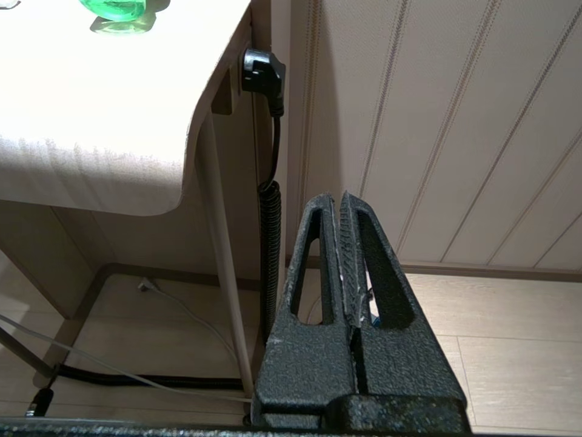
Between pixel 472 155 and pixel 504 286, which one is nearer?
pixel 472 155

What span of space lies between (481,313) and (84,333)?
0.91 metres

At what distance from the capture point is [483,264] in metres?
0.95

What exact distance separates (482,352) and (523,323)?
138mm

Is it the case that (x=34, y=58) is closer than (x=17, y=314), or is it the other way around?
(x=34, y=58)

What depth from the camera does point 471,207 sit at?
2.601 feet

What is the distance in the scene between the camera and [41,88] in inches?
8.63

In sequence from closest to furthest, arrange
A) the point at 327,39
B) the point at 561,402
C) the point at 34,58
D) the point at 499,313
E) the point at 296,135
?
the point at 34,58 → the point at 327,39 → the point at 296,135 → the point at 561,402 → the point at 499,313

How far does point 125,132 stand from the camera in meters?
0.20

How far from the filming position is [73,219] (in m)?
0.79

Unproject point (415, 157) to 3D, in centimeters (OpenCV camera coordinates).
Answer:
(22.7, -11.1, 70.6)

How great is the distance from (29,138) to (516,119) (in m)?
0.67

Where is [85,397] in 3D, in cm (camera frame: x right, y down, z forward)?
(-40.5, 35.2, 77.7)

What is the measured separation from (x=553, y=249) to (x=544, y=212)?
0.15m

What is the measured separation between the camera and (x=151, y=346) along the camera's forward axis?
84.4 cm

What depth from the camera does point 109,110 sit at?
0.21 metres

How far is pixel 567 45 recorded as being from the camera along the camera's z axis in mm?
528
